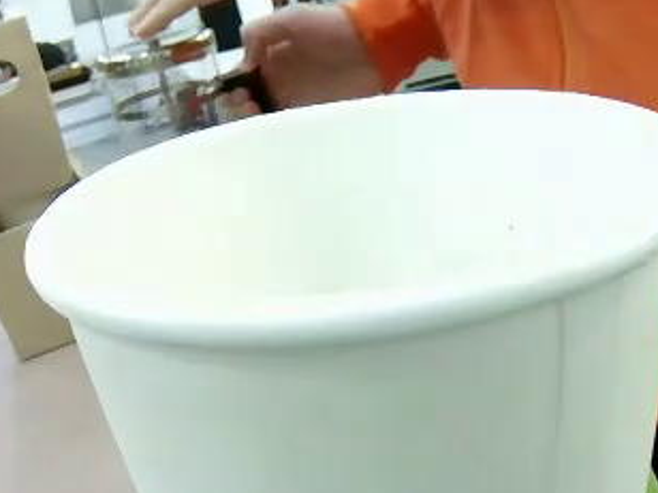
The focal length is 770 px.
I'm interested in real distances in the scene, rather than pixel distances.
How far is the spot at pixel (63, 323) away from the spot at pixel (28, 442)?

4.9 in

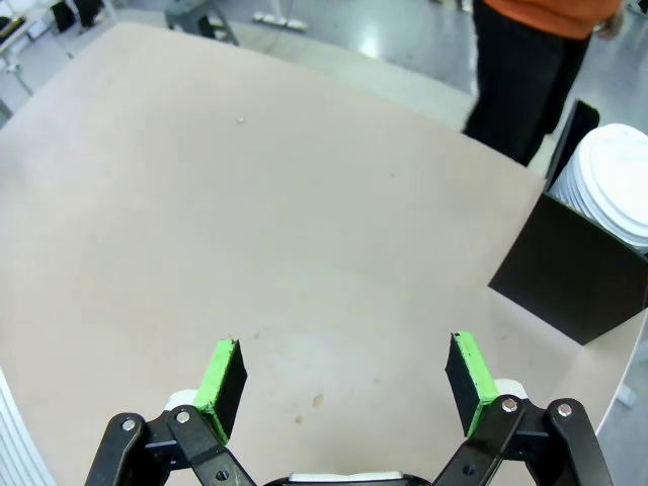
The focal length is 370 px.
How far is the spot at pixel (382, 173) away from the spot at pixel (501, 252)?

5.7 in

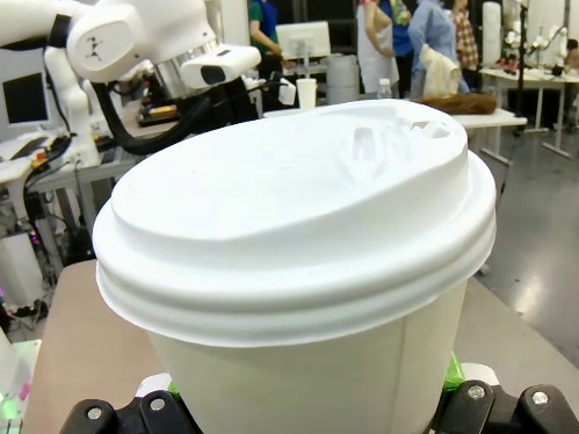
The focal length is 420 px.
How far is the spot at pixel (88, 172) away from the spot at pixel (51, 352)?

60.5 in

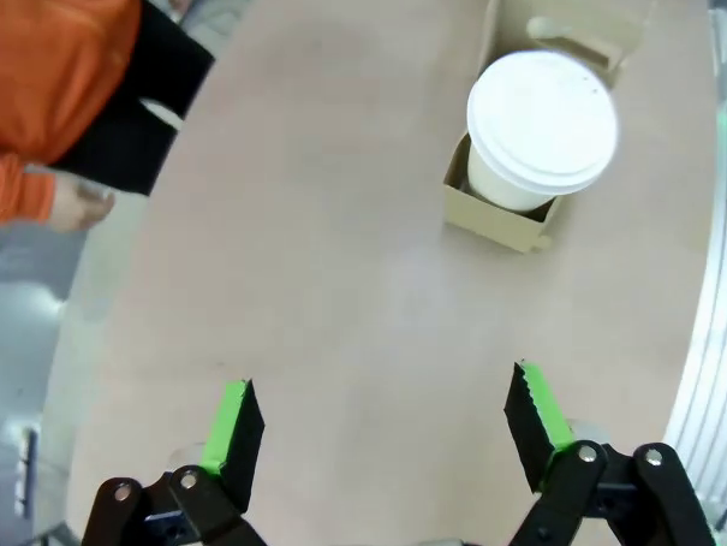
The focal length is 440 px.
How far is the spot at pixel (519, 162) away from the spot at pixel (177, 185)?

15.6 in

